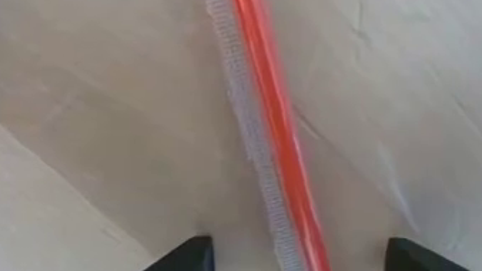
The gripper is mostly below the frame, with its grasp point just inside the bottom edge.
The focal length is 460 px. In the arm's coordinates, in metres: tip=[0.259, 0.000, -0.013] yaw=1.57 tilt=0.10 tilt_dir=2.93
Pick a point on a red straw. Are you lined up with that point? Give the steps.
Red straw: at (284, 171)
Going straight down, the gripper lands at: (302, 250)
Gap right in the picture ~ -0.005 m
Gap up in the picture ~ 0.020 m
Picture right, in the arm's axes = (cos(yaw), sin(yaw)) = (cos(1.57), sin(1.57)) = (0.001, 1.000)
Picture up, in the arm's axes = (-sin(yaw), cos(yaw)) = (-1.000, 0.001)
Move = gap right * picture right + gap up * picture up = -0.005 * (0.001, 1.000) + 0.020 * (-1.000, 0.001) = (-0.020, -0.005) m
Goal = tip + move = (0.259, 0.000) + (-0.020, -0.005) = (0.239, -0.005) m
Length of the move = sqrt((-0.020)**2 + (-0.005)**2) = 0.021 m
Lined up (within 0.02 m)? 0.021 >= 0.02, so no
